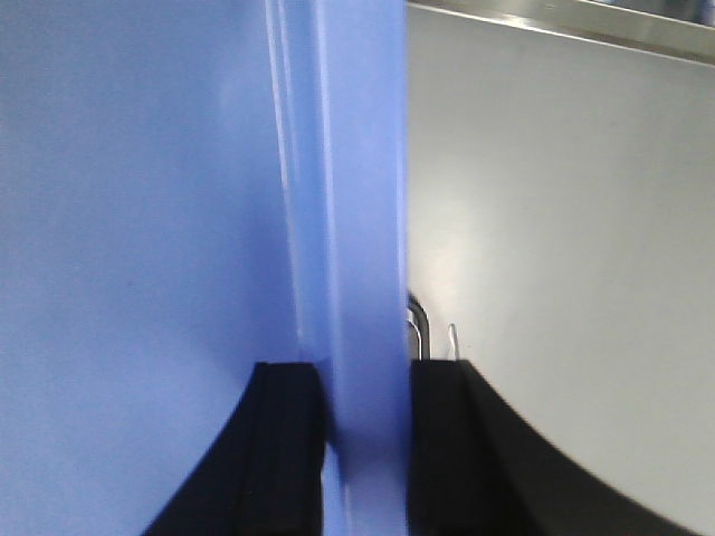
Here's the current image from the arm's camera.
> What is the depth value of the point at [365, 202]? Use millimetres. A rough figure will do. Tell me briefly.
About 97 mm.
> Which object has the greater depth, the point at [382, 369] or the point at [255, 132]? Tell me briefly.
the point at [255, 132]
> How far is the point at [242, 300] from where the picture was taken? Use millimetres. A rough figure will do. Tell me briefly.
Estimated at 156 mm.
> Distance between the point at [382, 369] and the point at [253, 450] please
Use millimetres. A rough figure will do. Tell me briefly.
That's roughly 28 mm.
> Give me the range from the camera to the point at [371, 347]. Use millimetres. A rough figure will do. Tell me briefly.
100 mm.
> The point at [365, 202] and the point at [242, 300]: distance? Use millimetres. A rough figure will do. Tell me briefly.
Somewhere around 72 mm.
